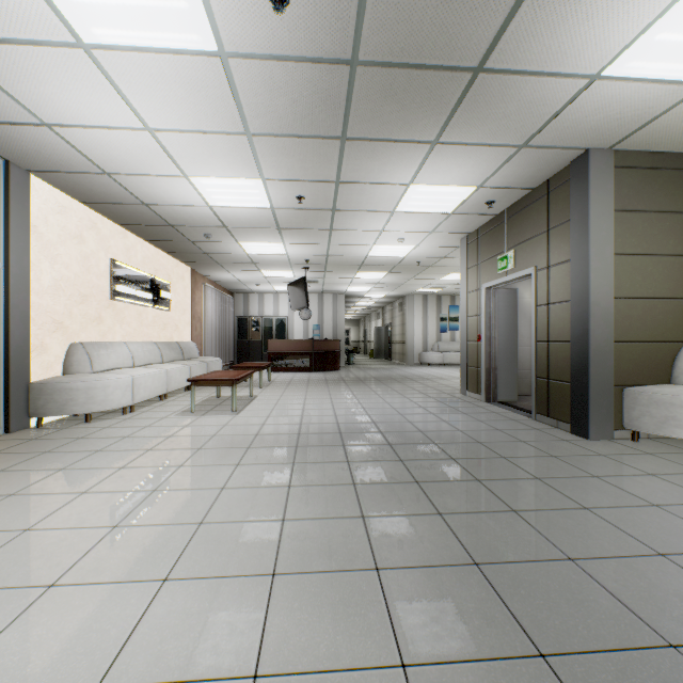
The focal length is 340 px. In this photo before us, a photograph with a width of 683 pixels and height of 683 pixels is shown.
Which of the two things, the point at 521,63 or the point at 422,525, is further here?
the point at 521,63

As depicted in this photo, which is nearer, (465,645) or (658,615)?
(465,645)

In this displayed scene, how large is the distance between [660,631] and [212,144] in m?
4.89

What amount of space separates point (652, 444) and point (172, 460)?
4976mm

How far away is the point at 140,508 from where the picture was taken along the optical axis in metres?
2.28

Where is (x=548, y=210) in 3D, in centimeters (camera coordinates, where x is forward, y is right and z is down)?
(457, 277, -175)

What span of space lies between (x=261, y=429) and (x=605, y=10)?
187 inches

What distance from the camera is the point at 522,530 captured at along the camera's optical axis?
2.01 meters

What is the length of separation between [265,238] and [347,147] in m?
3.77

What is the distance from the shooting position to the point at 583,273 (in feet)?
12.9

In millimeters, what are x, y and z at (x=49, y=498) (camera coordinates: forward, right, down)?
(2418, -2067, 1115)

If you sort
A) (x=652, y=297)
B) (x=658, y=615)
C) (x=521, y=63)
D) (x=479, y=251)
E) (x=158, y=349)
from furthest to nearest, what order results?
(x=158, y=349) > (x=479, y=251) > (x=652, y=297) > (x=521, y=63) > (x=658, y=615)

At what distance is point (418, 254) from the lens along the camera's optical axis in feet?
28.0

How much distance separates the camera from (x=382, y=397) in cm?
679

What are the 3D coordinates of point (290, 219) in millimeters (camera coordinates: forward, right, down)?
(6082, -903, -2176)

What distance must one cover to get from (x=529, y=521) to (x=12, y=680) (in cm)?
246

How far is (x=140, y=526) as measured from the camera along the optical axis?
6.74 feet

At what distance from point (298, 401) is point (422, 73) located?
505 centimetres

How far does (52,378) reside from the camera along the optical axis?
4.54m

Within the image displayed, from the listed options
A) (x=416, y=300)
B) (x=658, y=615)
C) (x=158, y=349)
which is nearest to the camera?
(x=658, y=615)

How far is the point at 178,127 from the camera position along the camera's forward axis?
3475 millimetres

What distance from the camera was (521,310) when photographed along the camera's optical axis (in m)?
7.16

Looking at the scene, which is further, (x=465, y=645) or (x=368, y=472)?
(x=368, y=472)
